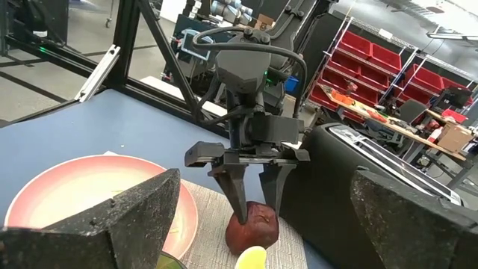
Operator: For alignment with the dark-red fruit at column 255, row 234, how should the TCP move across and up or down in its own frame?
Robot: right by 0.7cm, then down by 15.8cm
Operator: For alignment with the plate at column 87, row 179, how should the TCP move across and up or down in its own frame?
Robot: left by 20.9cm, then down by 10.7cm
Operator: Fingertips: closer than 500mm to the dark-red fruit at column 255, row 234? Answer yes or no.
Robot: yes
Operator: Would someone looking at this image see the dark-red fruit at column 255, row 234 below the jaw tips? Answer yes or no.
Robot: yes
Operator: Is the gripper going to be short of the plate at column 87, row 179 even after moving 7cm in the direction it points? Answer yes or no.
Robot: yes
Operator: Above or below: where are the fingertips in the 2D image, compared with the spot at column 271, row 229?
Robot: above
